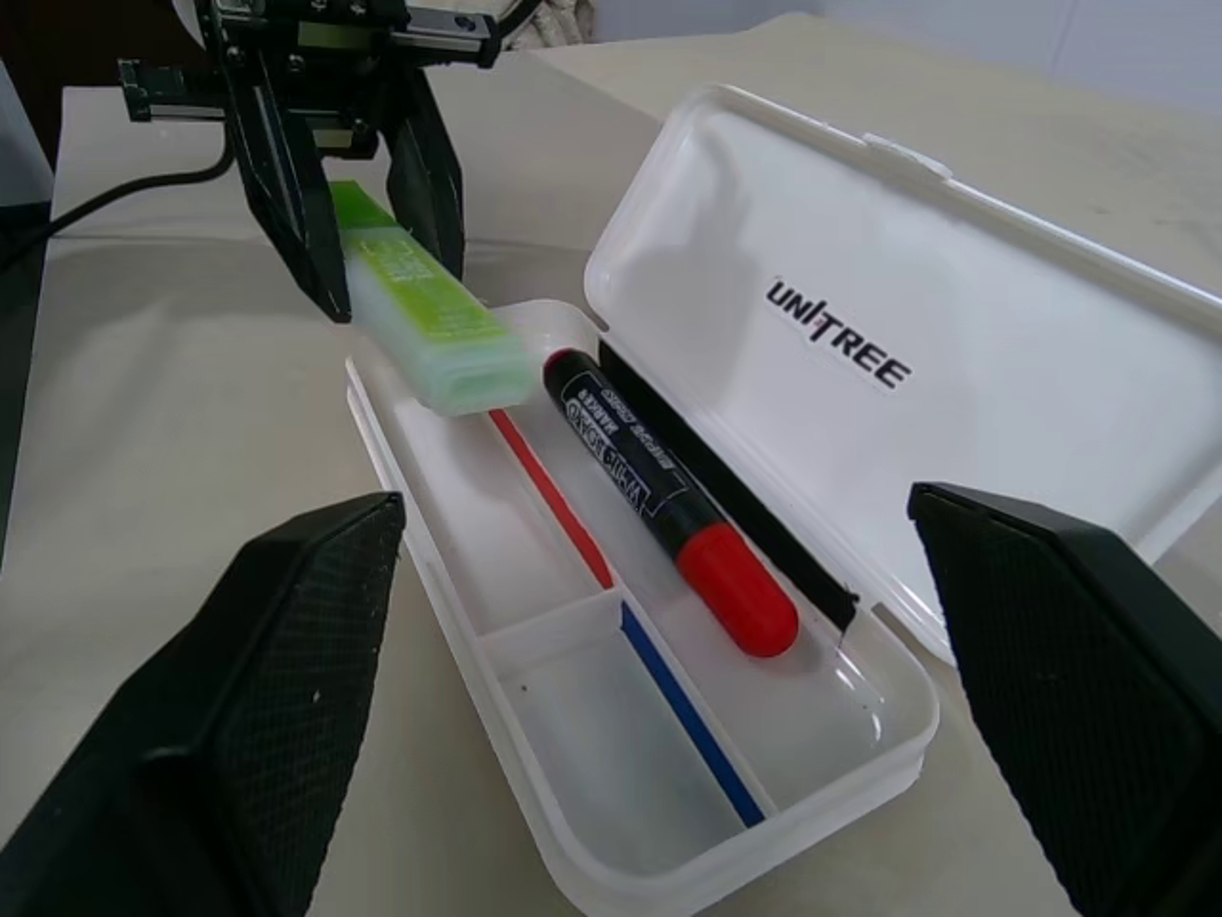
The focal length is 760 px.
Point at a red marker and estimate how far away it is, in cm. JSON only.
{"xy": [669, 522], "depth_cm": 15.2}
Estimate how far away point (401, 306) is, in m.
0.159
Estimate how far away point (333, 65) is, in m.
0.191
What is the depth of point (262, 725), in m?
0.061
